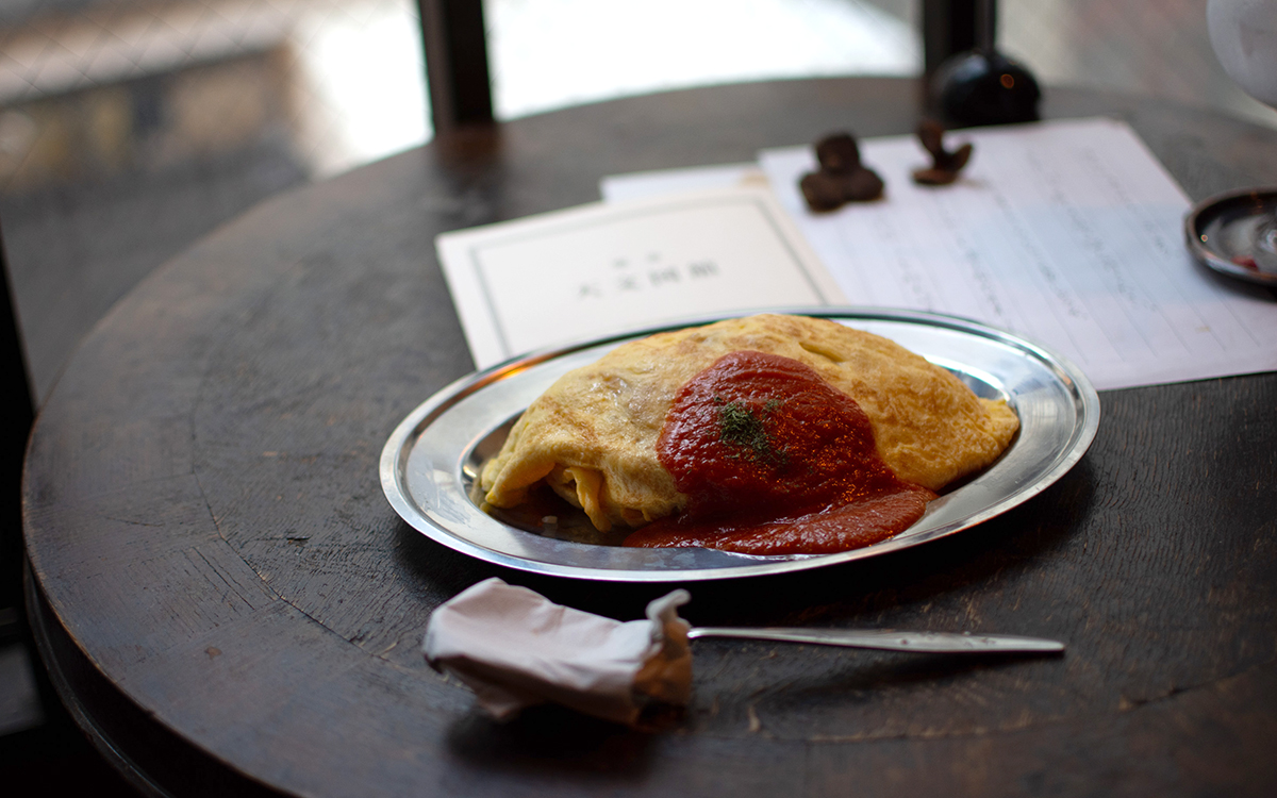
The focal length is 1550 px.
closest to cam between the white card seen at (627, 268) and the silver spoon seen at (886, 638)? the silver spoon
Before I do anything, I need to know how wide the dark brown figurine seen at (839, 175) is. ~4 cm
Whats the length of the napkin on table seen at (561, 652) ~8 cm
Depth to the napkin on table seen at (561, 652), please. ~47 cm
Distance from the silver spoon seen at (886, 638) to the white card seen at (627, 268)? ~35 cm
